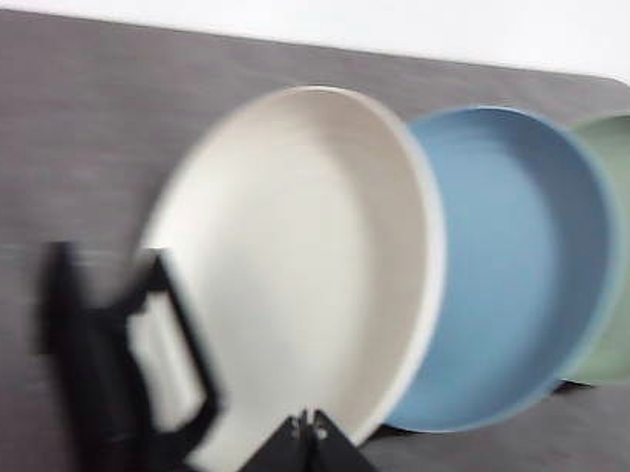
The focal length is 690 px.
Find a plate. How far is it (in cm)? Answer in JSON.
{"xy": [532, 227], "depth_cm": 41.2}
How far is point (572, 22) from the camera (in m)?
0.912
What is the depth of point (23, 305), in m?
0.420
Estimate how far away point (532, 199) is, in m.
0.416
